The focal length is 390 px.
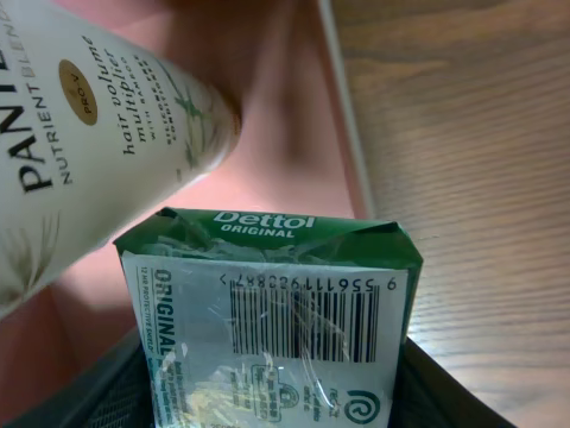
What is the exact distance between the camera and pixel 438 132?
0.627 ft

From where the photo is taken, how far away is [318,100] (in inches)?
7.54

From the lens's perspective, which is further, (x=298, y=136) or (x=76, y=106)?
(x=298, y=136)

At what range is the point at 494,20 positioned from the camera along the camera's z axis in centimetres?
17.8

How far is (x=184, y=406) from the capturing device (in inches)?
3.10

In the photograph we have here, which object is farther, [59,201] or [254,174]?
[254,174]

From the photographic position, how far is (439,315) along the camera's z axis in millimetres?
212

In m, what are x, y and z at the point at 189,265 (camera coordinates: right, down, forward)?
(-0.017, 0.009, 0.067)

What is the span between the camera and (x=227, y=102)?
0.606 feet

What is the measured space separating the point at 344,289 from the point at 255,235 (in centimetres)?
1.9

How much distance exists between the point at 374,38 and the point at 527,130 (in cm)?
8.5

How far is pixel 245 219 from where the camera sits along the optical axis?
0.08m

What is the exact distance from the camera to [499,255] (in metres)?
0.20

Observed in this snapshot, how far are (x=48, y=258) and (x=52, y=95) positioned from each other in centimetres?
2.8

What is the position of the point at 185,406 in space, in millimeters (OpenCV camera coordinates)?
(-21, 40, 79)

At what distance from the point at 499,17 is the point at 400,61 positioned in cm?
4.6

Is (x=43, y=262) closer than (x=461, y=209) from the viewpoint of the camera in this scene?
Yes

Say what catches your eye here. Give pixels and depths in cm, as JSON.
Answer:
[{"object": "green Dettol soap bar", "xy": [274, 310], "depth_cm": 6.8}, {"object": "white Pantene tube", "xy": [20, 156], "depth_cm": 5.7}]
